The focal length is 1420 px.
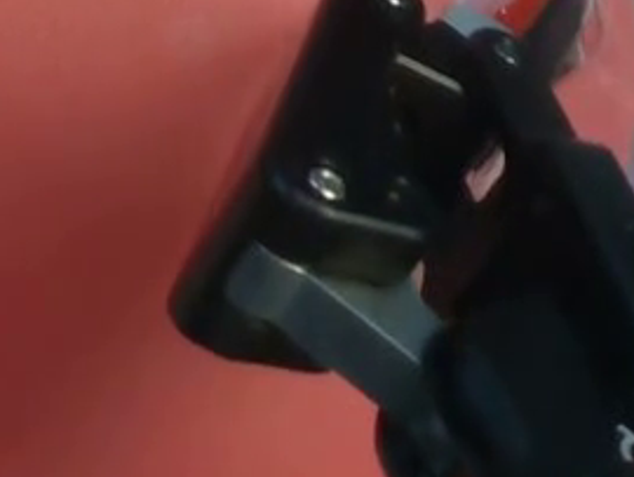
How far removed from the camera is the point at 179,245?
366 mm

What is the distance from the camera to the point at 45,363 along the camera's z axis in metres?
0.354

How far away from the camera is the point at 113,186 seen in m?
0.359

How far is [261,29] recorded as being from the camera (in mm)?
372

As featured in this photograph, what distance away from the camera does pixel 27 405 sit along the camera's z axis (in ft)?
1.156

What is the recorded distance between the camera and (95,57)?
35.6 centimetres

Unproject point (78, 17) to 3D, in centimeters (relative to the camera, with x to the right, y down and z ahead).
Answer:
(-5.7, -5.3, 35.5)

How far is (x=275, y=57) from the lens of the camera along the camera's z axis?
373 millimetres

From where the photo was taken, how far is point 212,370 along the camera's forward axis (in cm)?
36.9

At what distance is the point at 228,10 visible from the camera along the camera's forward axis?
1.208 ft
